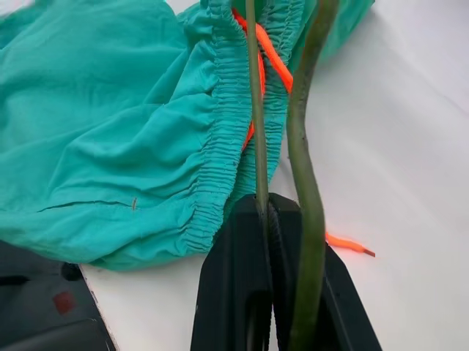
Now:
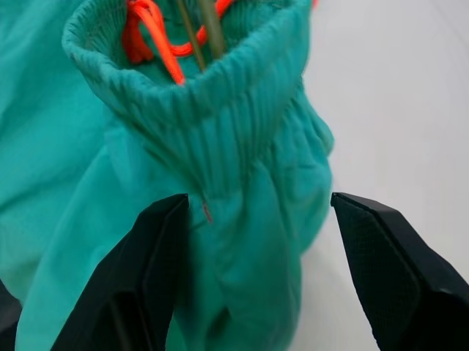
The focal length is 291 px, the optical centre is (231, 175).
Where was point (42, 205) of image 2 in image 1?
[111, 226]
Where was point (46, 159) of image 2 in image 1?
[118, 192]
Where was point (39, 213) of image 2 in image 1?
[109, 232]
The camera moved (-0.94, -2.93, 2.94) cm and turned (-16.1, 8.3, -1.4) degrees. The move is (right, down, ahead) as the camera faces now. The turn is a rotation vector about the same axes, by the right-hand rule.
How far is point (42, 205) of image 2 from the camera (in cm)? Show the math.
In image 1: (111, 226)
Lens distortion: small
Corrected for the turn = (111, 226) rotated by (16.1, -8.3, 1.4) degrees = (59, 140)
Parallax in y = 140 − 205 = -65 px
Pixels from centre = 140 − 175 = -35 px
Depth = (focal length × move down − pixels from centre × move ahead) ÷ parallax = (291 × (-2.93) − (-35) × 2.94) ÷ (-65) = (-852.63 − (-102.9)) ÷ (-65) = -749.73 ÷ (-65) = 11.5 cm
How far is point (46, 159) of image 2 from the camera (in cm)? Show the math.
In image 1: (118, 192)
Lens distortion: small
Corrected for the turn = (118, 192) rotated by (16.1, -8.3, 1.4) degrees = (63, 104)
Parallax in y = 104 − 159 = -55 px
Pixels from centre = 104 − 175 = -71 px
Depth = (focal length × move down − pixels from centre × move ahead) ÷ parallax = (291 × (-2.93) − (-71) × 2.94) ÷ (-55) = (-852.63 − (-208.74)) ÷ (-55) = -643.89 ÷ (-55) = 11.7 cm
